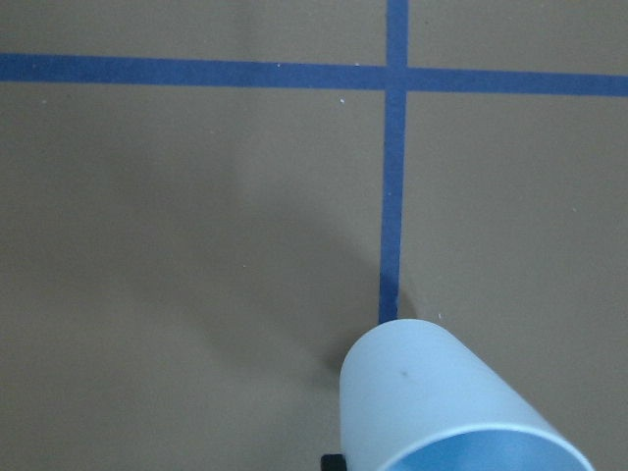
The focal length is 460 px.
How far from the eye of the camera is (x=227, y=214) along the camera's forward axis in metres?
0.193

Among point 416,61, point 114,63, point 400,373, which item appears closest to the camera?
point 400,373

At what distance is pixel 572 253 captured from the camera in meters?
0.235

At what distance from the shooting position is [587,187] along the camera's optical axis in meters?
0.229

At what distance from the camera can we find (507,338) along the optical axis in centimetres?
23.6

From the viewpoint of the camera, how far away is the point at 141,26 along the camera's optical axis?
0.173 metres

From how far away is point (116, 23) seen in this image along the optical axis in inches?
6.72

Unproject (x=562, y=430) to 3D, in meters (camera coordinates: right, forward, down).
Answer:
(0.141, 0.257, 0.109)

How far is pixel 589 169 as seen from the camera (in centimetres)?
22.7

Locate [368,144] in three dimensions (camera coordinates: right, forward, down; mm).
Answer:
(24, 201, -41)

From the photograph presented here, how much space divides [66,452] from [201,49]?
0.181 metres

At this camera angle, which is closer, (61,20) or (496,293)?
(61,20)

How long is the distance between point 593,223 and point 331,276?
140 millimetres

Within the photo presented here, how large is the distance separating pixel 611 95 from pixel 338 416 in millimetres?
207

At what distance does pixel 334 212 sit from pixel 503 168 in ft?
0.280

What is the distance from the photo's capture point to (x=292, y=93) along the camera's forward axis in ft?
0.622

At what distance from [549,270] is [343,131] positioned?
0.426 feet

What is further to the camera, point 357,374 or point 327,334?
point 327,334

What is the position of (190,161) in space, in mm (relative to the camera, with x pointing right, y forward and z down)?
(-50, 186, -31)

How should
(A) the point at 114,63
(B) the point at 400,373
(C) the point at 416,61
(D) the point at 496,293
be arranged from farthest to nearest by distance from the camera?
(D) the point at 496,293
(C) the point at 416,61
(A) the point at 114,63
(B) the point at 400,373

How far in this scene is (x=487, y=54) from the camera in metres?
0.204

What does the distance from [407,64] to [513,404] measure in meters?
0.141

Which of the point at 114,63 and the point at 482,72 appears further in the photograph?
the point at 482,72
